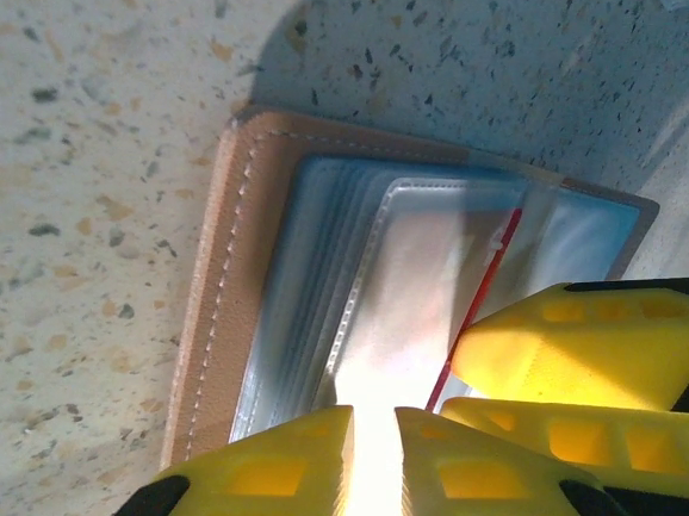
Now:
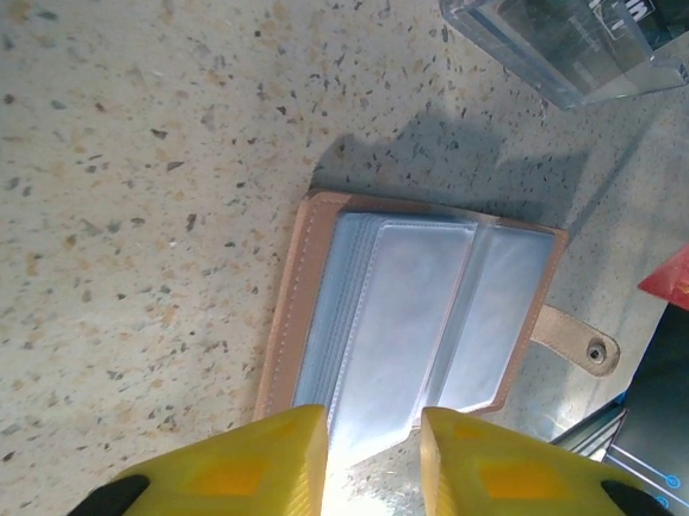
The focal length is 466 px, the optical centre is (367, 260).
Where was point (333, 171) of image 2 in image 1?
[284, 78]
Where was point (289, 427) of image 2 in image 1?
on the gripper
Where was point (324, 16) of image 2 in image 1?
out of view
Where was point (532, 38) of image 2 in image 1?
out of view
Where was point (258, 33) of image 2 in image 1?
out of view
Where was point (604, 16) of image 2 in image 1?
out of view
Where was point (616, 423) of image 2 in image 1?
hidden
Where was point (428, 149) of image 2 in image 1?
[466, 51]
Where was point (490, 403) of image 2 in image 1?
hidden
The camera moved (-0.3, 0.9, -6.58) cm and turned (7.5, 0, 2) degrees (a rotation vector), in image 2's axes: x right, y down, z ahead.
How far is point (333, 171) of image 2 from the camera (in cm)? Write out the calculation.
Same point in image 1: (284, 78)
Lens distortion: small
With the camera's turn undone = (284, 78) rotated by (-7.5, 0, -2) degrees = (282, 148)
Disparity in x = 282 − 333 = -51 px
Pixels from centre = 282 − 367 = -85 px
Depth = (focal length × move right − pixels from centre × move ahead) / disparity = (466 × (-0.3) − (-85) × (-6.58)) / (-51) = (-139.8 − 559.3) / (-51) = -699.1 / (-51) = 13.7 cm
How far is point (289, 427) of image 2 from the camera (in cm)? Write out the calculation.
Same point in image 1: it moves with the camera, so can't triangulate
Estimated depth ≈ 7.9 cm
